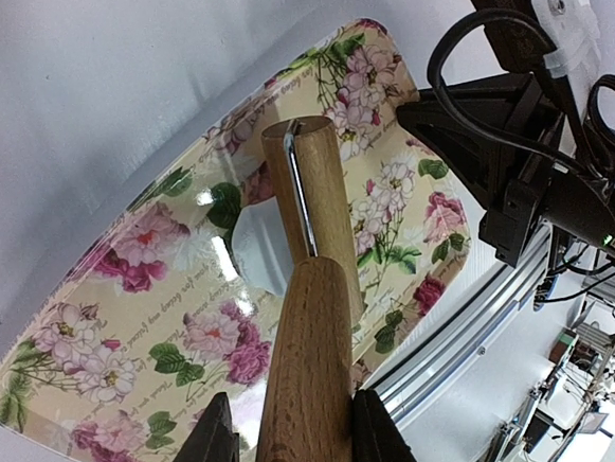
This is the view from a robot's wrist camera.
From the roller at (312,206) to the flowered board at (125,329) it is 113 mm.
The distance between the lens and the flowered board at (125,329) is 162 mm.
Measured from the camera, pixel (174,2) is 130 mm away.
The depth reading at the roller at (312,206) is 141 mm.
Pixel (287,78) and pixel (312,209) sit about 73 mm from each other.
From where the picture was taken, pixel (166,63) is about 138 mm away.
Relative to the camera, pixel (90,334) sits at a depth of 152 mm.
